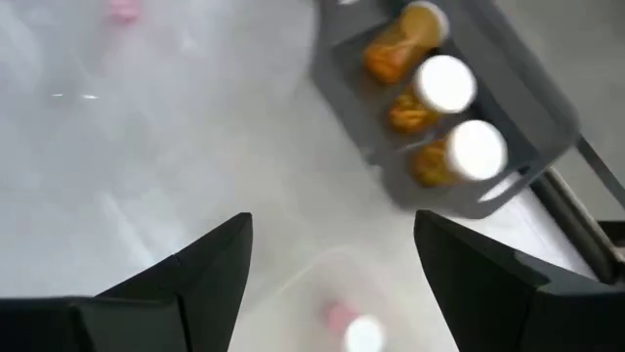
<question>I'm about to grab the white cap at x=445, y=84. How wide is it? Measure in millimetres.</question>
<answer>roughly 47 mm</answer>
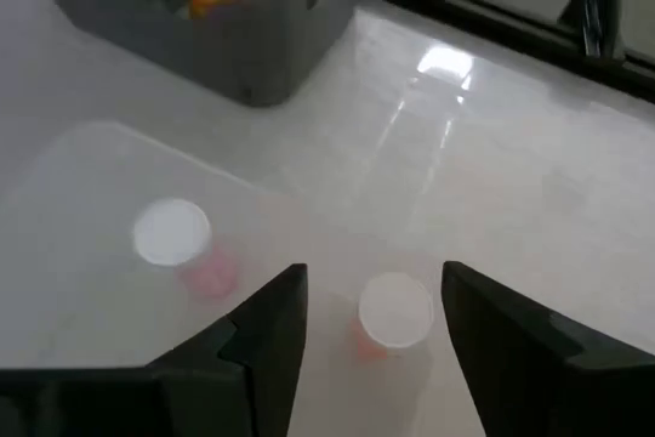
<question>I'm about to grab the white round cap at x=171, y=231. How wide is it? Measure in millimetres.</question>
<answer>roughly 28 mm</answer>
